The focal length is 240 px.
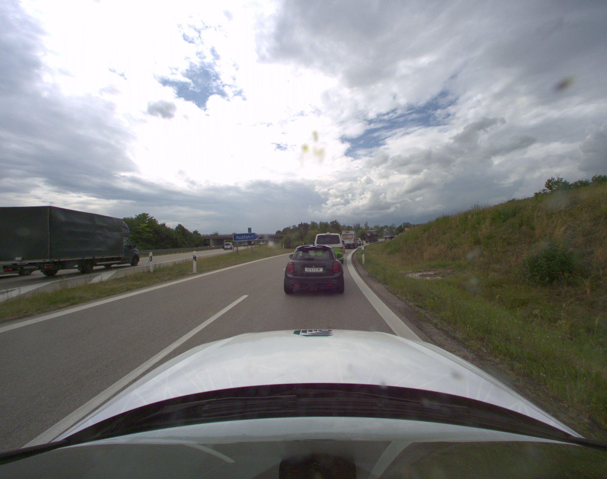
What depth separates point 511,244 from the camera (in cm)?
890

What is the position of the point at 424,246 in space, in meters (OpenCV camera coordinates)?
(8.29, 0.46, 15.91)

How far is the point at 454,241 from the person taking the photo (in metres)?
12.6

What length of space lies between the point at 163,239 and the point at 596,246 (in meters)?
90.7

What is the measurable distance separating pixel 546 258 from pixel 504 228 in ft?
16.0

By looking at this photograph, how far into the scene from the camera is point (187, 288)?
26.6 ft

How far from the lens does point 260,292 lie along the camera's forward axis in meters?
7.20

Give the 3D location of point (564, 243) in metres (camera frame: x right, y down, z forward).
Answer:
(6.69, 0.12, 5.87)

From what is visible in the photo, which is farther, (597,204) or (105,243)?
(105,243)

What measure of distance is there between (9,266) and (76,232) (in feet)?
10.8

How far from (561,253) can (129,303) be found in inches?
440

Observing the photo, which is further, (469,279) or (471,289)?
(469,279)

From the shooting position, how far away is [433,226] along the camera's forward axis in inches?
757

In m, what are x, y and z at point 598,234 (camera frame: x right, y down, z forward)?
(8.15, -0.15, 6.31)

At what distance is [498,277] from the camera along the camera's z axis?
23.1ft

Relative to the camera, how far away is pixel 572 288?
17.9 ft

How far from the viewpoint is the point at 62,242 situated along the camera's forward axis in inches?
460

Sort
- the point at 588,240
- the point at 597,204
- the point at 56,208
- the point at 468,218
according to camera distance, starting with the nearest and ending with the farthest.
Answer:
the point at 588,240 → the point at 597,204 → the point at 56,208 → the point at 468,218

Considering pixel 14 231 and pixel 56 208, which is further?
pixel 56 208

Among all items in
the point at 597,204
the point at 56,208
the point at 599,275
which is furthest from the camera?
the point at 56,208

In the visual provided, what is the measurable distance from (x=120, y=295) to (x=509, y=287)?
11052mm

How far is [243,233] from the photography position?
30820 mm

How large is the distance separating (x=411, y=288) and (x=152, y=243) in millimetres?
85063
